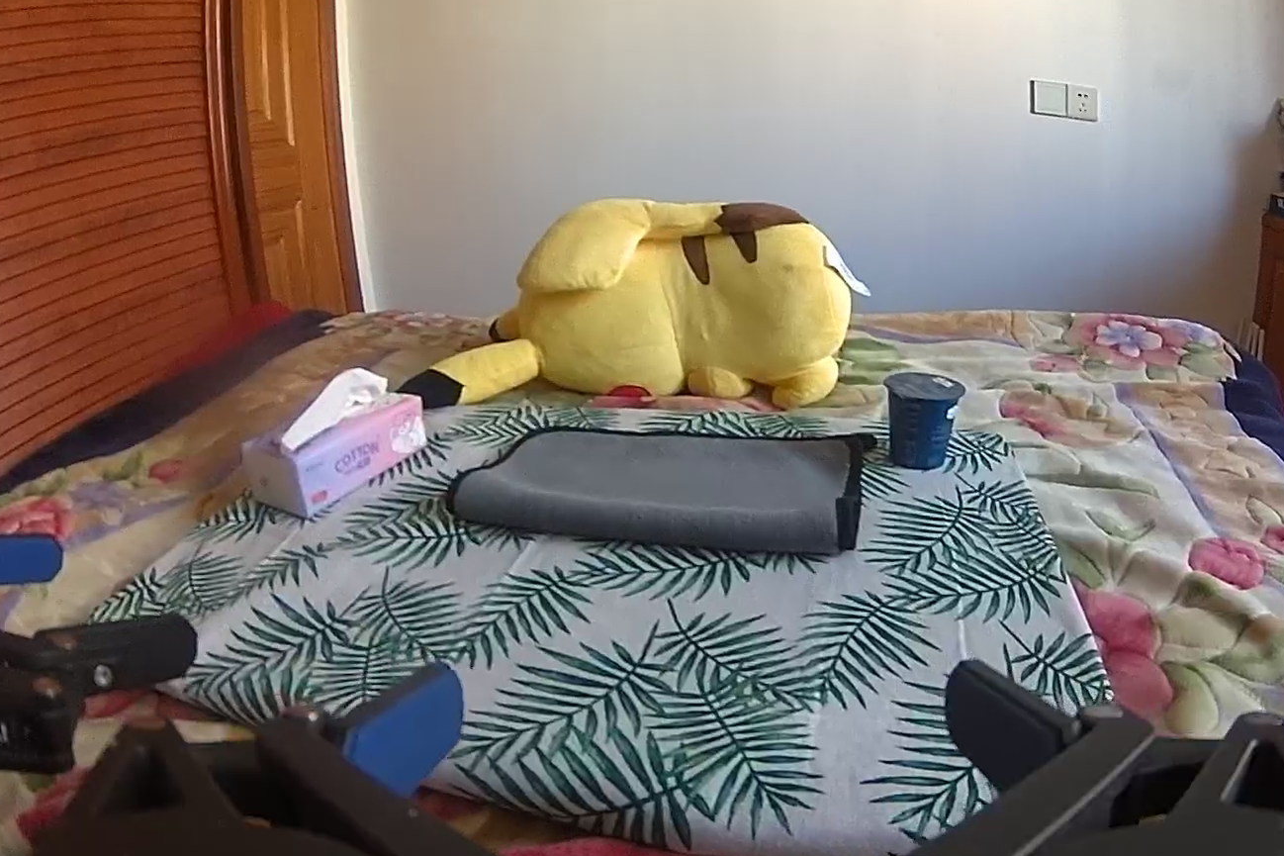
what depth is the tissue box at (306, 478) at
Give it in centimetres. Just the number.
51.6

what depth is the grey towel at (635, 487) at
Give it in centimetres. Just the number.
53.9

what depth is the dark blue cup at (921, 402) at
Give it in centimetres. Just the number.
55.6

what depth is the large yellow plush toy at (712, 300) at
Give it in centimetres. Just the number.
76.8

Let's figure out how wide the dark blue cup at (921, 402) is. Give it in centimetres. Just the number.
5.3

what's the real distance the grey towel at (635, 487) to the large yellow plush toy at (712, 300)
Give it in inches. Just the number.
12.3

